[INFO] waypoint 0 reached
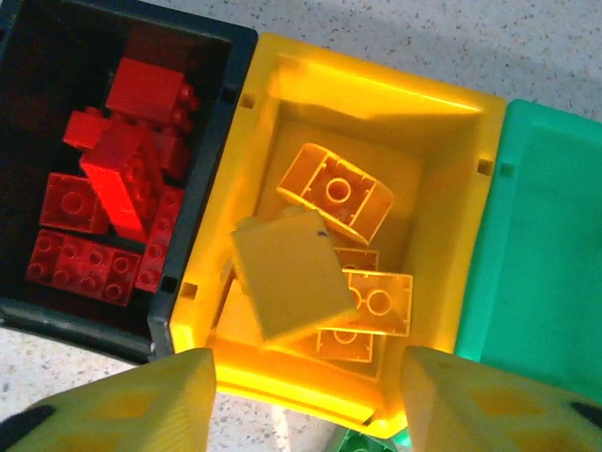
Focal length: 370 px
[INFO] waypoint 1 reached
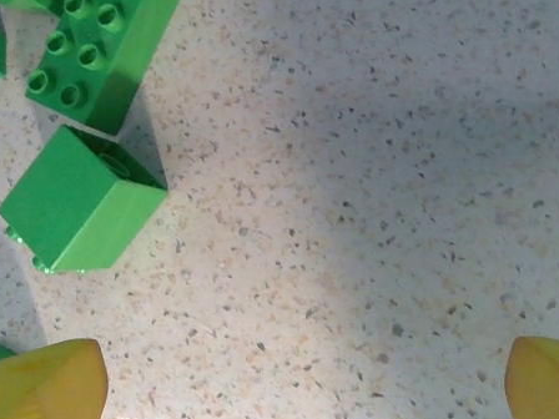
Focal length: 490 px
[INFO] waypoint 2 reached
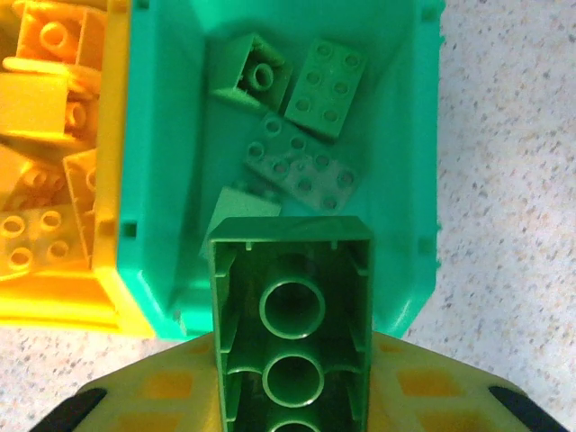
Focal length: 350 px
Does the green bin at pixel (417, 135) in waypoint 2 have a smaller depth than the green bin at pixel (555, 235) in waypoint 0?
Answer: Yes
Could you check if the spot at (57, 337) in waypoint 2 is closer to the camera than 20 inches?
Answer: Yes
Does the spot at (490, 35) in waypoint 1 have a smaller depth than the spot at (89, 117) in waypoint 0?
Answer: Yes
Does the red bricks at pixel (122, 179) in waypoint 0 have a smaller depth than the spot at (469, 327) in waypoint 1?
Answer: No
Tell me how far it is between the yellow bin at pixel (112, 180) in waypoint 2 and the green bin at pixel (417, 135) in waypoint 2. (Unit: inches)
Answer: 4.6 inches
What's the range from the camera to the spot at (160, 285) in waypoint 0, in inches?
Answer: 6.3 inches
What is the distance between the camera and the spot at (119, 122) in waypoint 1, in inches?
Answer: 7.6 inches
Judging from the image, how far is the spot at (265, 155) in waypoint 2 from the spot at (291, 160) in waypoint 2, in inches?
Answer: 0.5 inches
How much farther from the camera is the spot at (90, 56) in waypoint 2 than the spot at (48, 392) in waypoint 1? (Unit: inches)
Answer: 4.0 inches
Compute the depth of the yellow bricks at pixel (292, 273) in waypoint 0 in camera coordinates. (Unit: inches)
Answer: 4.7 inches
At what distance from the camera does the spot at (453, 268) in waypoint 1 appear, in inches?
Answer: 6.1 inches
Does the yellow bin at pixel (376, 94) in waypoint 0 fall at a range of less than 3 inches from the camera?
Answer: No
